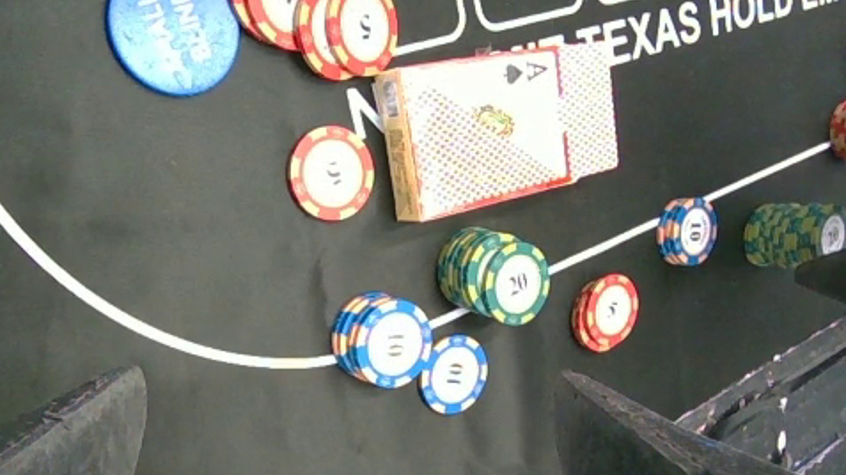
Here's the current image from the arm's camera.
From the camera's view, would pushing the blue chip at (x=453, y=378) on its left side make it slide toward the blue disc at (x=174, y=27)? no
If the blue disc were shoved straight toward the blue chip at (x=453, y=378), which way would it slide in the camera's view, left or right? right
In a y-up frame laid over the photo, is the y component of the offset vector from the blue disc toward the blue chip at (x=453, y=378) negative or positive? negative
